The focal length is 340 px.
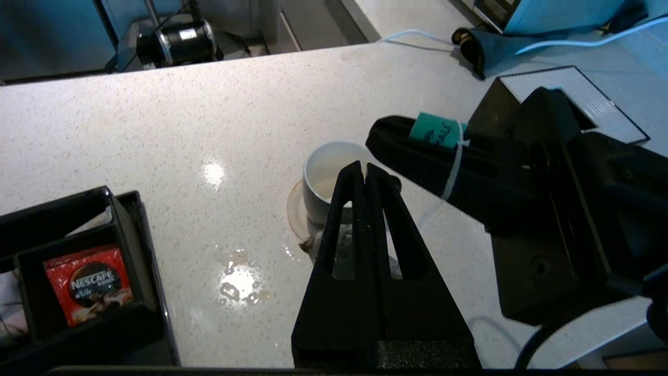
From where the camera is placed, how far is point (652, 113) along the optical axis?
0.689 meters

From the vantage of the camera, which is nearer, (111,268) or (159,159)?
(111,268)

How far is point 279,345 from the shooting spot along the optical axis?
1.199 feet

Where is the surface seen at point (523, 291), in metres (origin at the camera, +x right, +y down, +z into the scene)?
(0.089, 0.045, 0.158)

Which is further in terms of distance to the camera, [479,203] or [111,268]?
[111,268]

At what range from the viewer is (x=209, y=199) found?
0.444 meters

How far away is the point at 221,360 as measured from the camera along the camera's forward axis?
349 mm

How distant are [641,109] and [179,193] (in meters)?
0.886

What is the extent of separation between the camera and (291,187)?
471mm

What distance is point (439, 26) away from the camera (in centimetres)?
75.2

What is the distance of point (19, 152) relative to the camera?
17.30 inches

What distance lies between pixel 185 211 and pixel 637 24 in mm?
984

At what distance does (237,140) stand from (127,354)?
11.73 inches

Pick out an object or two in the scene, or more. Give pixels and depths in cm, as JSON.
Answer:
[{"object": "red Nescafe sachet", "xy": [88, 284], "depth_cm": 32.1}]

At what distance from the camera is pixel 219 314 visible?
1.223ft

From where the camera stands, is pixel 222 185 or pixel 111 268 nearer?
pixel 111 268

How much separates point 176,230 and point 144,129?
176 mm

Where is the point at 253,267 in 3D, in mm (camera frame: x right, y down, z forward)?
(-96, 87, 406)
